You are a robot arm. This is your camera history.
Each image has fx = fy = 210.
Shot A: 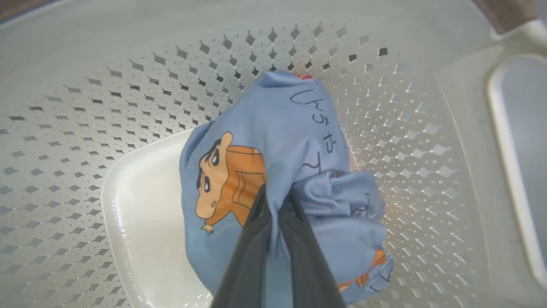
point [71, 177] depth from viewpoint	6 inches
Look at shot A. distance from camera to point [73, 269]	6 inches
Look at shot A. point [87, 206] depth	6 inches
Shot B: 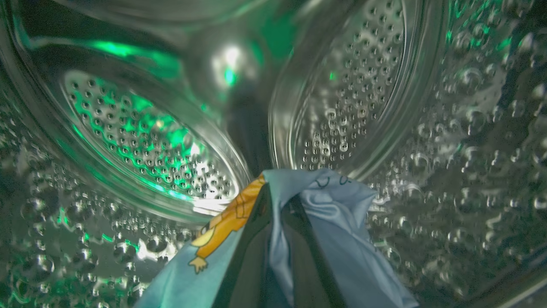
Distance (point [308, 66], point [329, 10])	2 inches
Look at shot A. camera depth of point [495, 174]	3 inches
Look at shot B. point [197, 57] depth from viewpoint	8 inches
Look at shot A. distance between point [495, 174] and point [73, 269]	11 inches
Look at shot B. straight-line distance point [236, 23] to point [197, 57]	2 inches
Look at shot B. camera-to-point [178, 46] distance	8 inches
